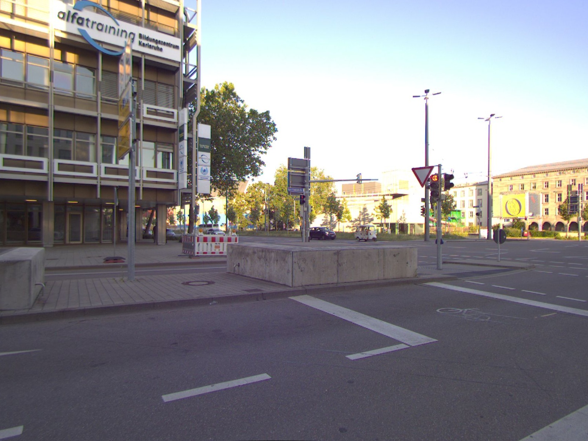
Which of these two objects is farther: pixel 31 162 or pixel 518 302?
pixel 31 162

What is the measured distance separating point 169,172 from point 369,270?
66.1ft

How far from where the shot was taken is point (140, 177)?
23976 mm

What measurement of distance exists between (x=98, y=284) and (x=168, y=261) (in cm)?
769

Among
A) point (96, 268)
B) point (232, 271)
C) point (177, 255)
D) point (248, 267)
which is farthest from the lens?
point (177, 255)

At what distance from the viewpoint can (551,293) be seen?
796cm

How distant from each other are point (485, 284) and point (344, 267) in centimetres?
347

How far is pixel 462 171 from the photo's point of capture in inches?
1646

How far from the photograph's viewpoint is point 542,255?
17458 mm

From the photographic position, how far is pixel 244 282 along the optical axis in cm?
792

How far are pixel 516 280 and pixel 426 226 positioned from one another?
28575 mm

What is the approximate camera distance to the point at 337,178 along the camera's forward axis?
1188 inches

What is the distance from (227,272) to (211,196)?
41765 millimetres

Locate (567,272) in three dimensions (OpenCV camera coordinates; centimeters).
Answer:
(827, 153, 1135)

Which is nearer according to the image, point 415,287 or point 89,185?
point 415,287

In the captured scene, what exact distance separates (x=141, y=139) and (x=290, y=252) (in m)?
21.1

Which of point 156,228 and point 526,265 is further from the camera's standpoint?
point 156,228

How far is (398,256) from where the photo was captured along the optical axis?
369 inches

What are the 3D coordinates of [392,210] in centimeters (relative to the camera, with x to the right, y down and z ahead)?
(2096, -199, 7832)

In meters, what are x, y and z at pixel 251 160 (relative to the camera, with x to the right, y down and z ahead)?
(-4.66, -6.37, 39.71)

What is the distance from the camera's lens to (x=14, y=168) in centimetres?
1986

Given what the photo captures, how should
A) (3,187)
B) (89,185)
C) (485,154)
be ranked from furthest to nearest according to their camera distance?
1. (485,154)
2. (89,185)
3. (3,187)

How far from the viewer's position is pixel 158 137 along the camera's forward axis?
81.8 ft
